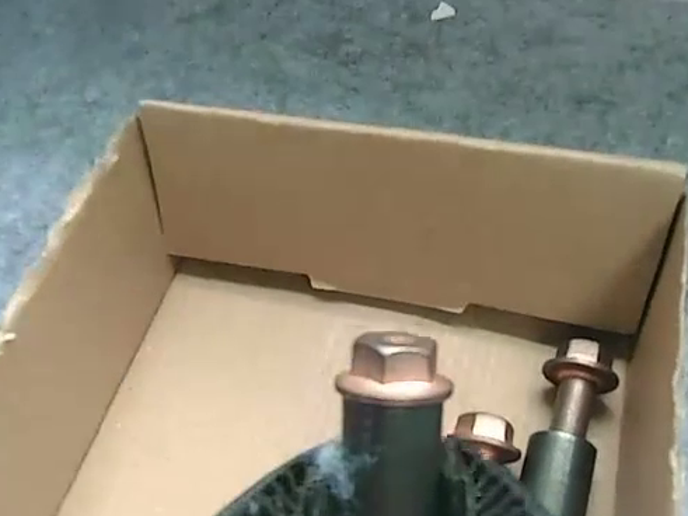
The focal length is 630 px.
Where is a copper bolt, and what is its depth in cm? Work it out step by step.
Location: (582, 375)
Edges: (552, 419), (600, 345)
Size in the image = √((600 - 552)² + (419 - 345)²) = 88 px
Actual size ≈ 2.4 cm
Distance = focal length × actual size / size in the image = 630 × 2.4 / 88 = 17.2 cm
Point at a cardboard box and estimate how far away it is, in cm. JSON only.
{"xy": [159, 365], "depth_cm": 19.5}
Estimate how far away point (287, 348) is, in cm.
19.4
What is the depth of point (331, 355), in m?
0.192
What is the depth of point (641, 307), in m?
0.174
